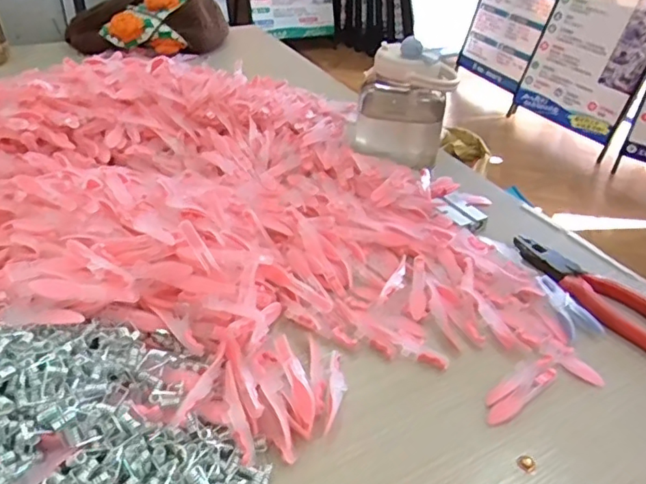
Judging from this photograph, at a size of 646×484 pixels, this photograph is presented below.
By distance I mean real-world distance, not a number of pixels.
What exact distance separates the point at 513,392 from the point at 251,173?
0.381 m

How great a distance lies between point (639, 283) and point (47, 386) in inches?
20.27

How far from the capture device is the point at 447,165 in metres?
0.752

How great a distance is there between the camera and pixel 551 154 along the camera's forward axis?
8.853 feet

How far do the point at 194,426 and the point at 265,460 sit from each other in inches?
2.07

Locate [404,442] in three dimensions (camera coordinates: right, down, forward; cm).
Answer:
(5.7, 14.1, 38.2)

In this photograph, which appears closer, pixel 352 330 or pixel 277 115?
pixel 352 330

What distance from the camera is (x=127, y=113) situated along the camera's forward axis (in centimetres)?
71.6

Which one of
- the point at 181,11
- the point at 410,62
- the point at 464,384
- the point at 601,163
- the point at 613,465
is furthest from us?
the point at 601,163

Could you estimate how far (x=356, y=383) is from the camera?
41.8 centimetres

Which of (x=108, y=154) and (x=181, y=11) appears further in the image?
(x=181, y=11)

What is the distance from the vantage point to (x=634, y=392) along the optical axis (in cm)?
41.9

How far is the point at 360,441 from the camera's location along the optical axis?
379 millimetres

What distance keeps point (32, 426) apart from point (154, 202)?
24.3cm

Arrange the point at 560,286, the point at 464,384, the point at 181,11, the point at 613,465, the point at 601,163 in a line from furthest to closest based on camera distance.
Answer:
the point at 601,163, the point at 181,11, the point at 560,286, the point at 464,384, the point at 613,465

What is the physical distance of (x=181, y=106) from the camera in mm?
731

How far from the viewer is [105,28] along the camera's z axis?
1.031 meters

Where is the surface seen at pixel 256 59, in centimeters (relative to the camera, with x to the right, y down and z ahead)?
(-12.5, -34.7, 105.1)

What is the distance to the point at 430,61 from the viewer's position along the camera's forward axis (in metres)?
0.638

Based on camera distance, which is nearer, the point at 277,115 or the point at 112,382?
the point at 112,382

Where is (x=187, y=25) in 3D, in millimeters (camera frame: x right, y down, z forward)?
(-253, -405, 1036)

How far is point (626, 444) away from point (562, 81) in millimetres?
2573

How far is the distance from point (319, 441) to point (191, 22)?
0.889 meters
